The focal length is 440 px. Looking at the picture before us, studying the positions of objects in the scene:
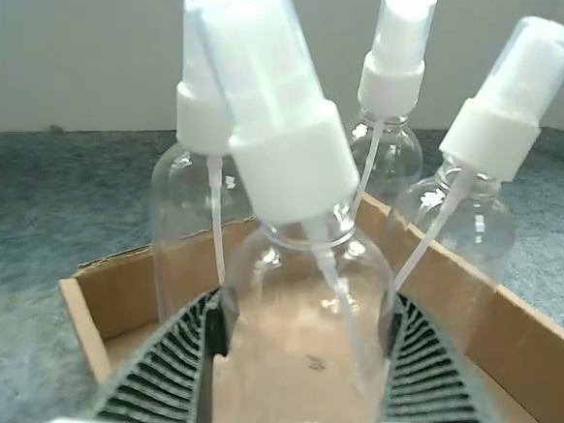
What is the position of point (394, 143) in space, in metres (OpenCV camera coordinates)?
(0.045, -0.027, 0.174)

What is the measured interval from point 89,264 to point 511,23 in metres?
0.41

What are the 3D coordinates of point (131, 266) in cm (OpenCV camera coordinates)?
(-6.1, 2.2, 18.0)

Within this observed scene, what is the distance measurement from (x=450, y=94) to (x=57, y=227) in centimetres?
36.0

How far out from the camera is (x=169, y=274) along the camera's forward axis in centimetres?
16.4

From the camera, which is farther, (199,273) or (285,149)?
(199,273)

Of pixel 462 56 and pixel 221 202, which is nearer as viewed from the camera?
pixel 221 202

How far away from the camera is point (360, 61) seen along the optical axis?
38.4 centimetres

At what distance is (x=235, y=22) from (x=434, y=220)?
9.4cm

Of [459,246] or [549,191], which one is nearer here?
[459,246]

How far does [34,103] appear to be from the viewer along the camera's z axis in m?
0.34

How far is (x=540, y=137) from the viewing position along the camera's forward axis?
1.477ft

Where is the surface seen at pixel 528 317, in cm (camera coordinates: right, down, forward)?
(9.9, 4.3, 17.3)

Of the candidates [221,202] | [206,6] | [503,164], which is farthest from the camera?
[221,202]

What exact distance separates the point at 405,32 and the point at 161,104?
26.3 cm

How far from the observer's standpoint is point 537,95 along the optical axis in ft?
0.38

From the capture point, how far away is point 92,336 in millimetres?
145

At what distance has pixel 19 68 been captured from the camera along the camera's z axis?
326 mm

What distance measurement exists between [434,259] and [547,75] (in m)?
0.06

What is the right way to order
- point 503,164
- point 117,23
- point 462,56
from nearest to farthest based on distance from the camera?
point 503,164, point 117,23, point 462,56

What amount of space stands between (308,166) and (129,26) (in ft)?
0.99

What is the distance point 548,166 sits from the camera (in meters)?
0.39

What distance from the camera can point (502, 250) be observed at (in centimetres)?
13.6
